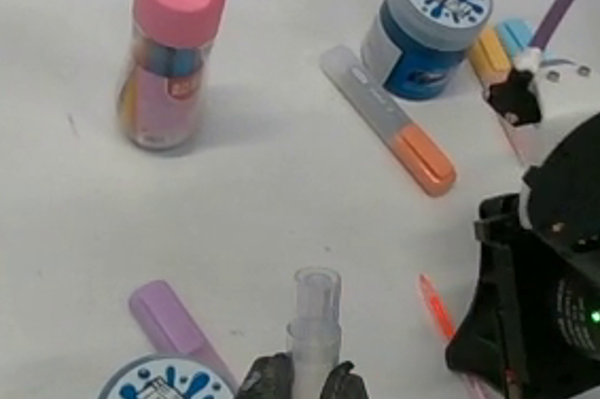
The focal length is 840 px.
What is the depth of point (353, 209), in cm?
50.4
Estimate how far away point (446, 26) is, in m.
0.497
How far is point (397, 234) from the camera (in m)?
0.507
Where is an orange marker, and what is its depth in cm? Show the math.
Pixel: (414, 147)
Opposite edges: (329, 50), (448, 188)
Apparent span = sqrt((448 - 329)^2 + (188 - 50)^2) = 182 px
Real span ≈ 12.2 cm
Depth = focal length * real span / apparent span = 840 * 12.2 / 182 = 56.3 cm
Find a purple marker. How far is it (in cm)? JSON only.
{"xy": [168, 325], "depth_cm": 42.2}
